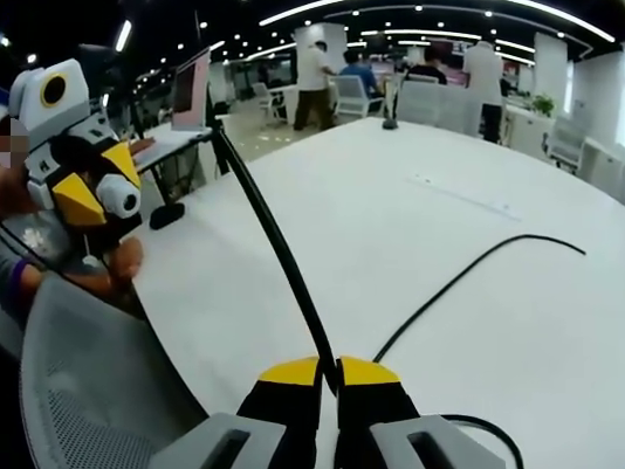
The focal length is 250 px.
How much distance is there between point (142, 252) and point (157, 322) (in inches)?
8.10

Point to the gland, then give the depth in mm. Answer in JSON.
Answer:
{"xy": [119, 193], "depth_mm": 100}

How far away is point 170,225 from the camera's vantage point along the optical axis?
507 millimetres

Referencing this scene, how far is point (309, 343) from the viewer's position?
261 millimetres

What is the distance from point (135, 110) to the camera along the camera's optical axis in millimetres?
986

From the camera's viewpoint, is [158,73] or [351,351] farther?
[158,73]

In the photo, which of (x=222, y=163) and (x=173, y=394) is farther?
(x=222, y=163)

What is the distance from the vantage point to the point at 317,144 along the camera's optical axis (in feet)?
2.715

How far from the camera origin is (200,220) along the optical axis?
0.503 m

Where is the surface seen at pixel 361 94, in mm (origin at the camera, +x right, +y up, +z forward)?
(525, 1558, 2387)

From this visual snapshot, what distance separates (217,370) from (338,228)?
0.294m

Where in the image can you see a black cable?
(275, 243)

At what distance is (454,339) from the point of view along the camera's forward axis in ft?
0.762

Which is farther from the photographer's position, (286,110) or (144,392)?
(286,110)

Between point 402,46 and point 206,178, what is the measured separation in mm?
5432

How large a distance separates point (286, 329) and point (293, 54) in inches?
240.27

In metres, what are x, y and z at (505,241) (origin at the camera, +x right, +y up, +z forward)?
(0.340, -0.011, 0.341)

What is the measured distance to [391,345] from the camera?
0.801ft

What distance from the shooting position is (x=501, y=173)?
1.829 feet
